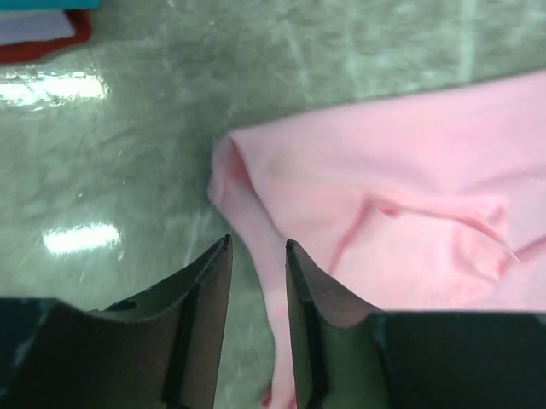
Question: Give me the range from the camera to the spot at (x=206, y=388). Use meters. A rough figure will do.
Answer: 0.09

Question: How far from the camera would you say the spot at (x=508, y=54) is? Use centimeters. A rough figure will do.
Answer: 24

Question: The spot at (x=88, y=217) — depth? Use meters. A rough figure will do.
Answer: 0.17

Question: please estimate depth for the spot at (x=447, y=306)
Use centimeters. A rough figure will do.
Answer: 30

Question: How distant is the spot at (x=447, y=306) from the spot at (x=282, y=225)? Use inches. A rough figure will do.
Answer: 8

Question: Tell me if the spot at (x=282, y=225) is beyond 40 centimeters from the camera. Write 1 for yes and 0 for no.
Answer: 0

